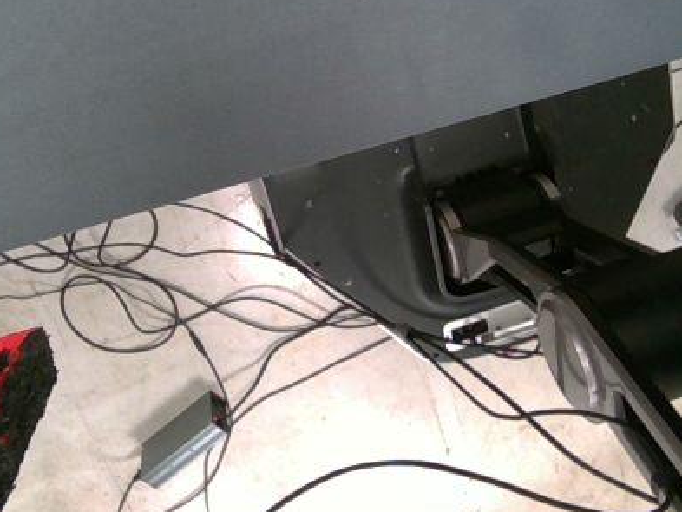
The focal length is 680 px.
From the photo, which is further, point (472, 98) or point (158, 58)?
point (472, 98)

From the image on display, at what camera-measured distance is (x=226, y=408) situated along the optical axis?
5.518 ft

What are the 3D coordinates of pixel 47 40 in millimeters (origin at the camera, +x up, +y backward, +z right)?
(85, -259, -116)

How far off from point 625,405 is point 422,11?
0.402 meters

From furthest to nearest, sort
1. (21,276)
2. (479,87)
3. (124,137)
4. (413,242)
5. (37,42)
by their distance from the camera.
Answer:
(21,276) > (413,242) > (479,87) > (124,137) > (37,42)

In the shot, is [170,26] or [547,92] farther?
[547,92]

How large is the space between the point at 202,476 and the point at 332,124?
1654 millimetres

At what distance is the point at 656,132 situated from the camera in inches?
44.43

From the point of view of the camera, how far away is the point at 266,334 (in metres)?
1.600

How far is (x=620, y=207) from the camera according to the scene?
1.186 meters

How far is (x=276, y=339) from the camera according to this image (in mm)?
1613

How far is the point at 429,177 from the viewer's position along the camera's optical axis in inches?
41.62

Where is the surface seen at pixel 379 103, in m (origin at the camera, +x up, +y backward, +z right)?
(0.069, -0.302, 0.017)

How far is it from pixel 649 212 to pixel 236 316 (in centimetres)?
101.5

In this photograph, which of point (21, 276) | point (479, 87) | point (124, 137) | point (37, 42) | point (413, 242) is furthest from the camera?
point (21, 276)

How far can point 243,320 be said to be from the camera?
1.566 metres

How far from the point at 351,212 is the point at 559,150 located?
1.151ft

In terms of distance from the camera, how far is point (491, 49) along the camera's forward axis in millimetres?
299

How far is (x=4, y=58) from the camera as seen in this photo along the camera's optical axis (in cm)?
25.9

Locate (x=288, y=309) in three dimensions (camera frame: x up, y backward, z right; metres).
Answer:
(-0.122, -1.575, -0.121)

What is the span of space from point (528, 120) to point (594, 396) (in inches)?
22.72

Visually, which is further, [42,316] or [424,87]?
[42,316]

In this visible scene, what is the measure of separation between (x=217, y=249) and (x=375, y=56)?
1.200 m
